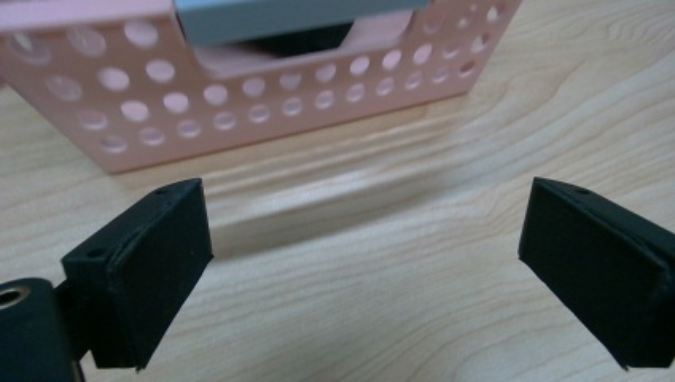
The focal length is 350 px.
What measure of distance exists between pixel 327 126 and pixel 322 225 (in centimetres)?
5.5

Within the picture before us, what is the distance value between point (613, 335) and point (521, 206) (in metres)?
0.10

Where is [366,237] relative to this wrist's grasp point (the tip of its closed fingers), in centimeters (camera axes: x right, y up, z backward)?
(0.3, -1.3, -3.5)

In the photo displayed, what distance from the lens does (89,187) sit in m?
0.15

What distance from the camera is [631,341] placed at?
2.53 inches

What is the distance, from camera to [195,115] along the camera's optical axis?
13.9 cm

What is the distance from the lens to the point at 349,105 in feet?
0.54

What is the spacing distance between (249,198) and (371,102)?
0.07 m

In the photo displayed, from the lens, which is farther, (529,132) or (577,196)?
(529,132)

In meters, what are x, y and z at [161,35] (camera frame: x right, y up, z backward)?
(-0.054, 0.047, -0.105)

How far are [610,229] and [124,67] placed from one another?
138mm

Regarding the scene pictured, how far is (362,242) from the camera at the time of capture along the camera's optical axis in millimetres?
147

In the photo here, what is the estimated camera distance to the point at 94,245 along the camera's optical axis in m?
0.06

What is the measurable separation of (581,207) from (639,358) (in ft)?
0.10

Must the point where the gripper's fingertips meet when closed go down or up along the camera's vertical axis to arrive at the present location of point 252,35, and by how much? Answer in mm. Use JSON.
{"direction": "up", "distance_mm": 54}

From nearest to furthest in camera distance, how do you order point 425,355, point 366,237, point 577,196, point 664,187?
point 577,196 < point 425,355 < point 366,237 < point 664,187

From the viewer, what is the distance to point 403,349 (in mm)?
127

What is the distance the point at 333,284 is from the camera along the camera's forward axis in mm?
138

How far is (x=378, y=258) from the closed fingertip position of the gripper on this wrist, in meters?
0.04

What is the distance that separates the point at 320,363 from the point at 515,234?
0.324 ft

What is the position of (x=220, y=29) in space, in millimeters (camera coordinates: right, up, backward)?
(-33, 46, -98)

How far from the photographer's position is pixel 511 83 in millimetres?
201

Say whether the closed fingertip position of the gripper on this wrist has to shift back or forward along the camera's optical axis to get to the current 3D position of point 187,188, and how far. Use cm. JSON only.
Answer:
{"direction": "back", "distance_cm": 2.8}

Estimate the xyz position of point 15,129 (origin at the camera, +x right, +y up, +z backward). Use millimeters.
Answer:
(-157, 30, -167)

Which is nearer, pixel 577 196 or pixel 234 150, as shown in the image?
pixel 577 196

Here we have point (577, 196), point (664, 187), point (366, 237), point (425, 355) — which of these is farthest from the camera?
point (664, 187)
